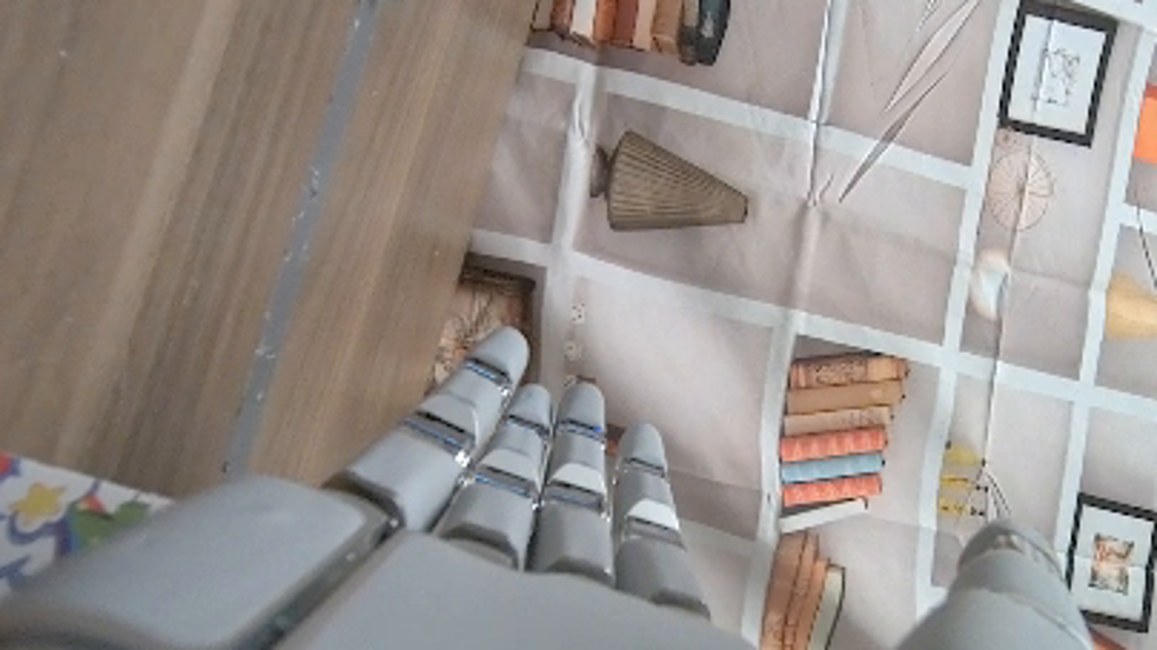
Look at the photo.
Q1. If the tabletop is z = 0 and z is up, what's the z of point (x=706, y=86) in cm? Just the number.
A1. 15.3

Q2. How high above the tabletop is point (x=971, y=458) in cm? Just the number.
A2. 47.5

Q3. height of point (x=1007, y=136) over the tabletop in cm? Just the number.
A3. 42.6

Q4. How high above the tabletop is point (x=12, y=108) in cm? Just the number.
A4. 0.0

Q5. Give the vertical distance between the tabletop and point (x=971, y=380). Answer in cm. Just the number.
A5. 45.4

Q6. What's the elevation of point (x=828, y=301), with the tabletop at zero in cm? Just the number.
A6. 30.5

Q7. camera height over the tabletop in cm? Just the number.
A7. 12.6

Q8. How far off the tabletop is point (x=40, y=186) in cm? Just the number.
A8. 0.0

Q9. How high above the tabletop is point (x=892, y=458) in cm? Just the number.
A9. 40.2

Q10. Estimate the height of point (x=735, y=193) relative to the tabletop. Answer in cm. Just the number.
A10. 20.0

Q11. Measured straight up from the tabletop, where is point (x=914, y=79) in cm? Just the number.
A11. 32.7

